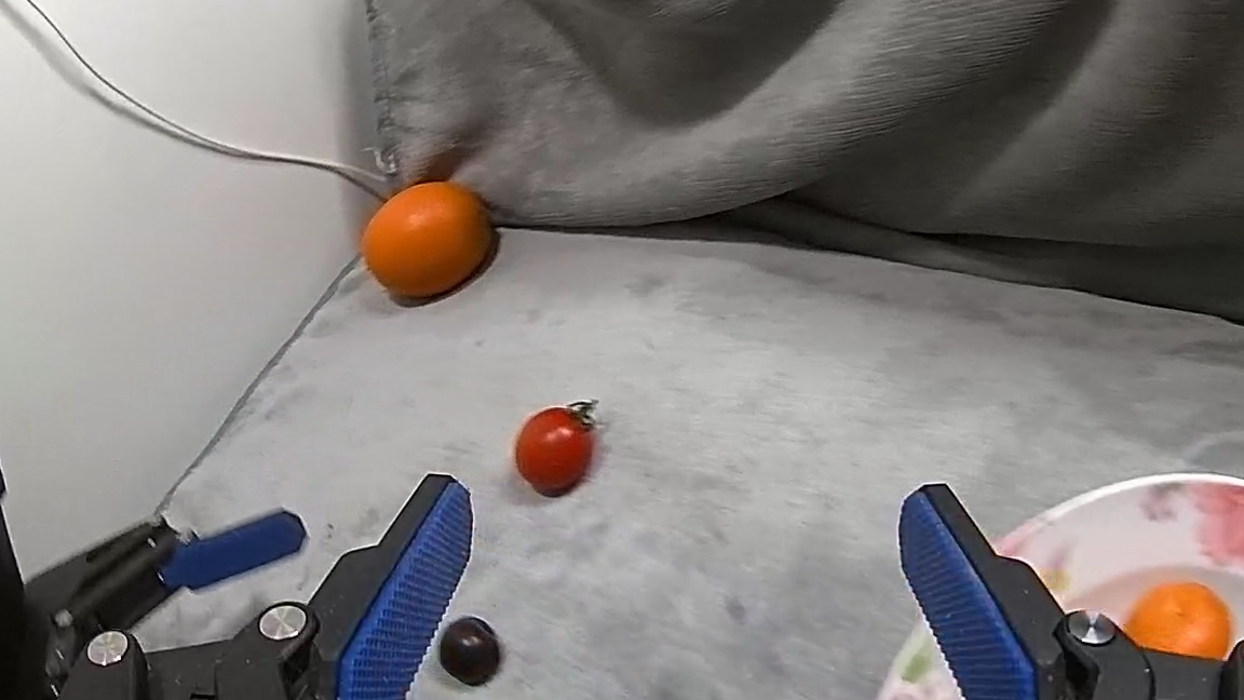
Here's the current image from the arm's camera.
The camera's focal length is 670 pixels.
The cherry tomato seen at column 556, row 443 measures 3.1 cm across.
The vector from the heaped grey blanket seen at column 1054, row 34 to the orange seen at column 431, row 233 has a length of 31.5 cm.
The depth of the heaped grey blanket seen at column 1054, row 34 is 18.1 cm.
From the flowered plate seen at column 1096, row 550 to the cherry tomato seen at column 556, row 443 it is 19.4 cm.
